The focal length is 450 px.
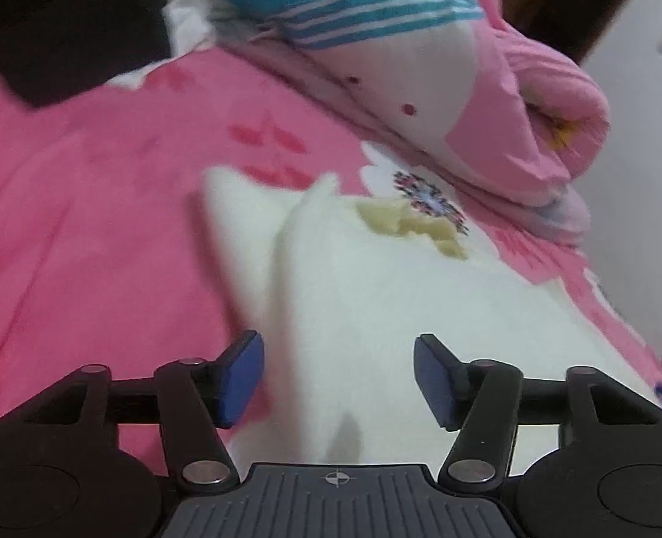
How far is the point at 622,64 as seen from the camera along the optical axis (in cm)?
168.5

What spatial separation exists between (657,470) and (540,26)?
296.3 cm

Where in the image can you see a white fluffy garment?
(398, 299)

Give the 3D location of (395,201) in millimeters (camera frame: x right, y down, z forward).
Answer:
(65, -68, 448)

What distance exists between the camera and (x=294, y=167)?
45.2 cm

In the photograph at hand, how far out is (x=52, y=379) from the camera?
14.9 centimetres

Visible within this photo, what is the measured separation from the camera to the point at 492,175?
0.67m

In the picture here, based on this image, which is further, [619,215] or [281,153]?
[619,215]

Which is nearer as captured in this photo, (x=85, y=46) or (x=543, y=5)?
(x=85, y=46)

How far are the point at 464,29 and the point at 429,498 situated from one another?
61.5cm

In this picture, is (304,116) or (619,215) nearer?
(304,116)

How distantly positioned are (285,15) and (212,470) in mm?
651

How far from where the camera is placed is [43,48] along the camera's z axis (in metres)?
0.27

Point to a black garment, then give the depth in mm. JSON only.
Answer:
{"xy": [68, 17], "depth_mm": 290}

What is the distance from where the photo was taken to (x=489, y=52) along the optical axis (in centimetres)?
54.0

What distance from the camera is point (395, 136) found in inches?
26.51

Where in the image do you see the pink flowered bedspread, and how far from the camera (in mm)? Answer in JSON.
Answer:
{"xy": [56, 215], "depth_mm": 206}

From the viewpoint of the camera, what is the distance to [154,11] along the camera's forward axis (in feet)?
1.34

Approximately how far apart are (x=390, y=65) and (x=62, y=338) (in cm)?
54.9

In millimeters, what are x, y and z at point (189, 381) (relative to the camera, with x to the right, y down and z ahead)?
(-31, 25, 92)
